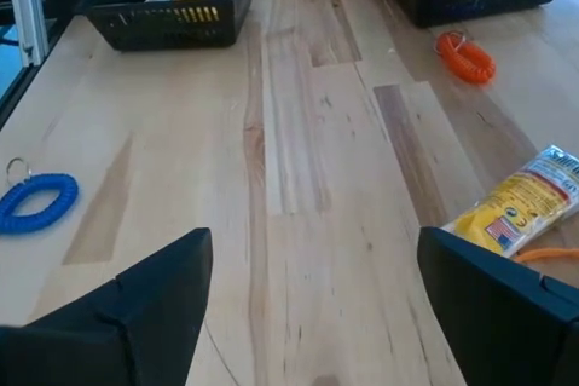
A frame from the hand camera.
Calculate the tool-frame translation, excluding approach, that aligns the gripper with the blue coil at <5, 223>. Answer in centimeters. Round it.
It's 19 centimeters left and 6 centimeters down.
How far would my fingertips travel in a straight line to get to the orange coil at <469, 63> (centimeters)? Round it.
Looks like 26 centimeters.
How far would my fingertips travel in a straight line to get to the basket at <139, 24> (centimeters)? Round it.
Looks like 33 centimeters.
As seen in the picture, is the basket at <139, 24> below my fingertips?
No.
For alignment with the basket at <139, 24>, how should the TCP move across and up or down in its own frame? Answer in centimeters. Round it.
The gripper should go 15 centimeters left and 6 centimeters up.
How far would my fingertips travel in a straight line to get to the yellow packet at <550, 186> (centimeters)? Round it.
Looks like 16 centimeters.
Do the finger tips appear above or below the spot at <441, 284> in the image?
The finger tips appear above the spot at <441, 284> in the image.
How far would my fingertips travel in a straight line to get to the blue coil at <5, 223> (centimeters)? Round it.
Looks like 24 centimeters.
